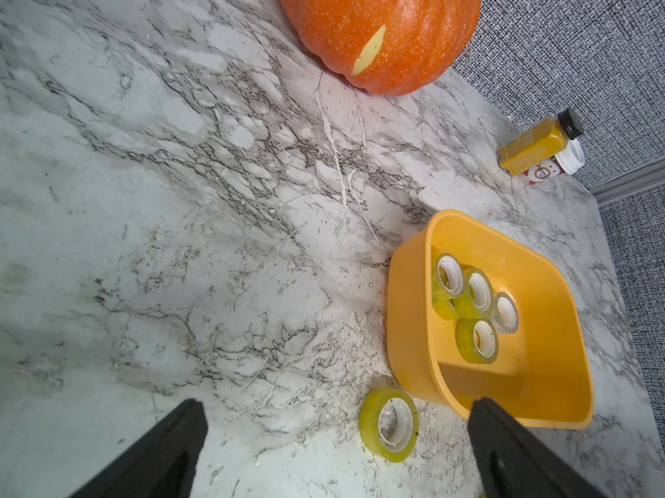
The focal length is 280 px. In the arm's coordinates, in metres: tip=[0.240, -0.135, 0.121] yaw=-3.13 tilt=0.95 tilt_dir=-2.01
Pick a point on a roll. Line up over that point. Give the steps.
Roll: pixel (388, 413)
Spot straight below the gripper: (246, 388)
Offset right in the picture ≈ 0.116 m
Offset up in the picture ≈ -0.022 m
Picture right, in the arm's axes = (cos(yaw), sin(yaw)) = (cos(-3.13), sin(-3.13)) = (-1.000, -0.012)
Picture up, in the arm's axes = (-sin(yaw), cos(yaw)) = (0.012, -1.000)
Move = offset right * picture right + offset up * picture up = 0.116 * (-1.000, -0.012) + (-0.022) * (0.012, -1.000) = (-0.116, 0.021) m
Goal = tip + move = (0.240, -0.135) + (-0.116, 0.021) = (0.124, -0.114) m
Distance to move = sqrt((-0.116)^2 + 0.021^2) = 0.118 m
Lined up before moving (within 0.02 m)? 0.118 >= 0.02, so no
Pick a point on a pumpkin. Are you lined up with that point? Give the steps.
Pumpkin: pixel (391, 44)
Spot straight below the gripper: (246, 388)
Offset right in the picture ≈ 0.078 m
Offset up in the picture ≈ 0.262 m
Picture right, in the arm's axes = (cos(yaw), sin(yaw)) = (cos(-3.13), sin(-3.13)) = (-1.000, -0.012)
Picture up, in the arm's axes = (-sin(yaw), cos(yaw)) = (0.012, -1.000)
Move = offset right * picture right + offset up * picture up = 0.078 * (-1.000, -0.012) + 0.262 * (0.012, -1.000) = (-0.075, -0.263) m
Goal = tip + move = (0.240, -0.135) + (-0.075, -0.263) = (0.165, -0.398) m
Distance to move = sqrt((-0.075)^2 + (-0.263)^2) = 0.273 m
Lined up (within 0.02 m)? 0.273 >= 0.02, so no
